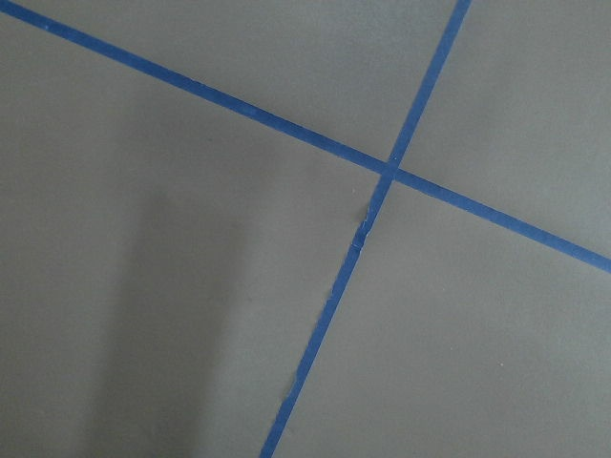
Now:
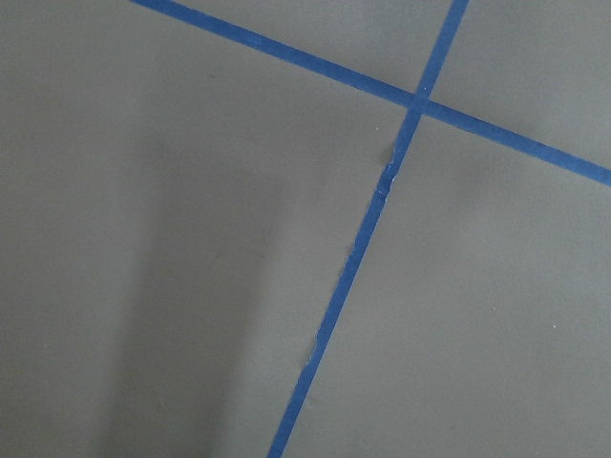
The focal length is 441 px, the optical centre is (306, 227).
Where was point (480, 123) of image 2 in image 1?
[441, 189]
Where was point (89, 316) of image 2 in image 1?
[87, 351]
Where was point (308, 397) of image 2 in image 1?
[287, 426]
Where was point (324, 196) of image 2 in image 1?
[306, 247]
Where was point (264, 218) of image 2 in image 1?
[253, 265]
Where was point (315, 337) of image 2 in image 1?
[295, 372]
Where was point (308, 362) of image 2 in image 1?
[288, 394]
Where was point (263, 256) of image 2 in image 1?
[251, 299]
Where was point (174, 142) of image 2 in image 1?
[173, 196]
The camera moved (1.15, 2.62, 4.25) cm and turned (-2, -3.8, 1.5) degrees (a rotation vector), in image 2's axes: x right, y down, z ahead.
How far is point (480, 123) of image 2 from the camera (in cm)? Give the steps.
Match in image 1: (441, 189)
Lens distortion: small
Without the rotation = (441, 189) rotated by (2, 3.8, -1.5) degrees = (473, 168)
Parallax in y = 168 − 123 = 45 px
Pixels from centre = 168 − 227 = -59 px
Depth = (focal length × move down − pixels from centre × move ahead) ÷ parallax = (441 × 2.62 − (-59) × 4.25) ÷ 45 = (1155.42 − (-250.75)) ÷ 45 = 1406.17 ÷ 45 = 31.2 cm
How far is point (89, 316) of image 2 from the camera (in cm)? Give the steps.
Match in image 1: (87, 351)
Lens distortion: small
Without the rotation = (87, 351) rotated by (2, 3.8, -1.5) degrees = (127, 336)
Parallax in x = 127 − 89 = 38 px
Pixels from centre = 127 − 306 = -179 px
Depth = (focal length × move right − pixels from centre × move ahead) ÷ parallax = (441 × 1.15 − (-179) × 4.25) ÷ 38 = (507.15 − (-760.75)) ÷ 38 = 1267.9 ÷ 38 = 33.4 cm
